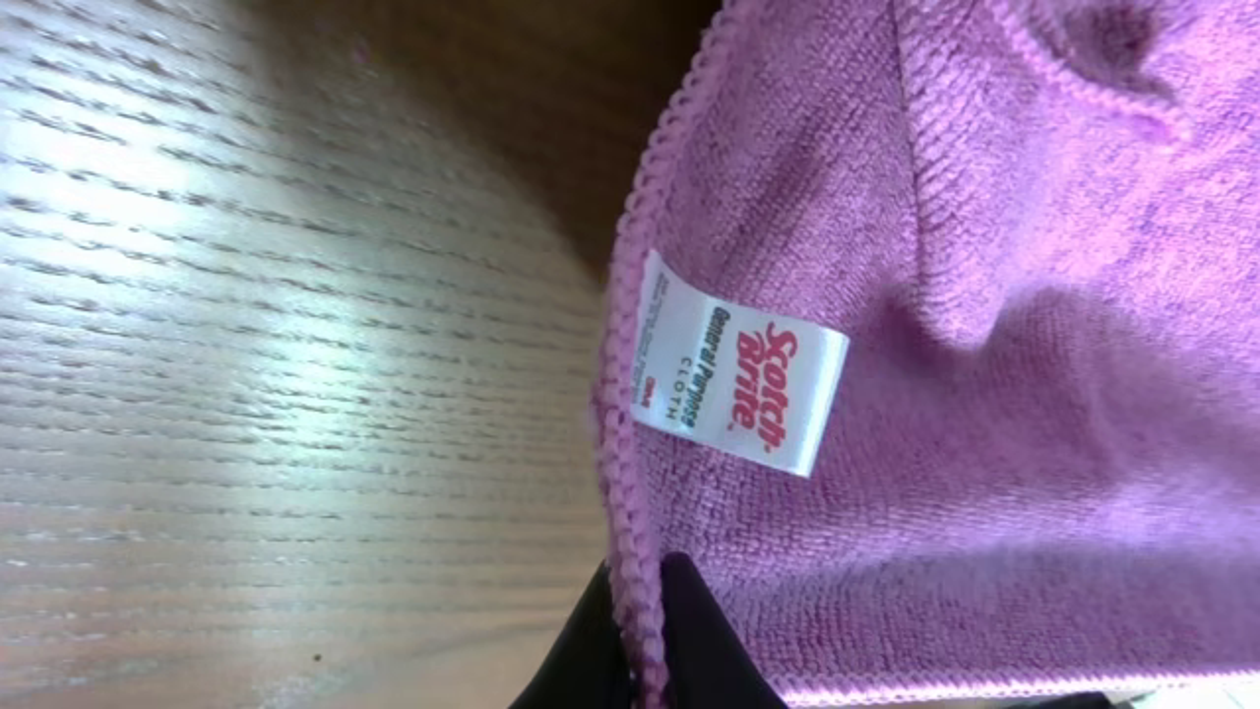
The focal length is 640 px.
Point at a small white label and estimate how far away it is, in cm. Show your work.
Location: (737, 365)
Edge pixels: (703, 441), (748, 307)
Size in the image = √((748 - 703)² + (441 - 307)²) = 141 px
Real size ≈ 2.4 cm
Depth = focal length · real size / size in the image = 640 · 2.4 / 141 = 10.9 cm
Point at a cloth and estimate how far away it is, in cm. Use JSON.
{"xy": [947, 178], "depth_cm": 11.9}
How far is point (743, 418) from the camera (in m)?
0.11
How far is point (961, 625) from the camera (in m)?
0.14
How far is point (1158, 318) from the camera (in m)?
0.16
